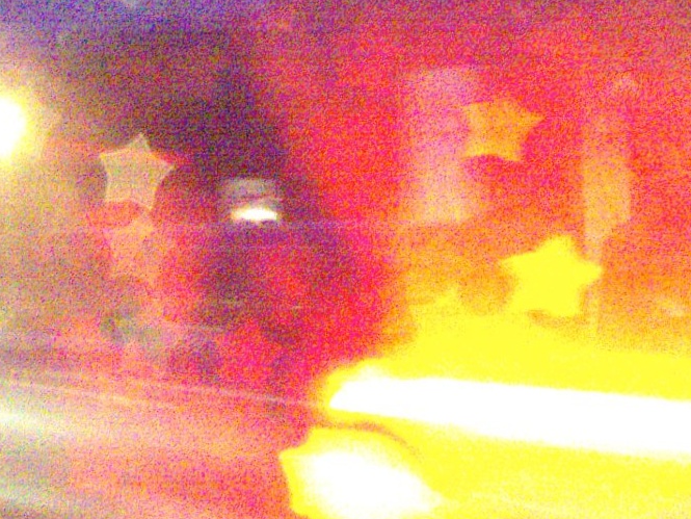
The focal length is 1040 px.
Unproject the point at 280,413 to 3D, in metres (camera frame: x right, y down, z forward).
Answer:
(-1.80, 3.93, 27.45)

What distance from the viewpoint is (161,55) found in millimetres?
51605

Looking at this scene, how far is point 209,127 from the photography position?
4910 centimetres

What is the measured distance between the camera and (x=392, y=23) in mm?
43871

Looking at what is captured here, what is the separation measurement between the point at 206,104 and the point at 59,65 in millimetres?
7946

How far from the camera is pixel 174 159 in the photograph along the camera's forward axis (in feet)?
206

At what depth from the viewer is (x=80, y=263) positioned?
49462 millimetres

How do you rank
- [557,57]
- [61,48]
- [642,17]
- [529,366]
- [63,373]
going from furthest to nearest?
[642,17], [557,57], [61,48], [529,366], [63,373]

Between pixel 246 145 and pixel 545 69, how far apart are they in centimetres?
3466

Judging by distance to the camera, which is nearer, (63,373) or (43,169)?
(63,373)

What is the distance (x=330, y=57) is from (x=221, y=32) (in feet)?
50.5

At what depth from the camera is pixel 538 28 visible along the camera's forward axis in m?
74.1

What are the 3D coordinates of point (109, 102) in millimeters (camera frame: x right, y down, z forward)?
(-11421, -7354, 48822)

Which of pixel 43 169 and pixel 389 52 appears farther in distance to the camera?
pixel 43 169

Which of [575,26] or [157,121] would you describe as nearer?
[157,121]

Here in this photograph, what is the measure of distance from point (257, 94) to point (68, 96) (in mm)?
13818

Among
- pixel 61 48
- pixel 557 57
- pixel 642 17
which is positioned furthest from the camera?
pixel 642 17

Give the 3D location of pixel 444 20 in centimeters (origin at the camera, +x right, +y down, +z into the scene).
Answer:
(394, -958, 4347)

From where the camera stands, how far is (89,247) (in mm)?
41382

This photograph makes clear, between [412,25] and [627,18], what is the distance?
3792 cm

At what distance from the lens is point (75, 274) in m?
52.4

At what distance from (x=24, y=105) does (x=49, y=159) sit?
306 centimetres

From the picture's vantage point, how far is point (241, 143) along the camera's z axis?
4399cm
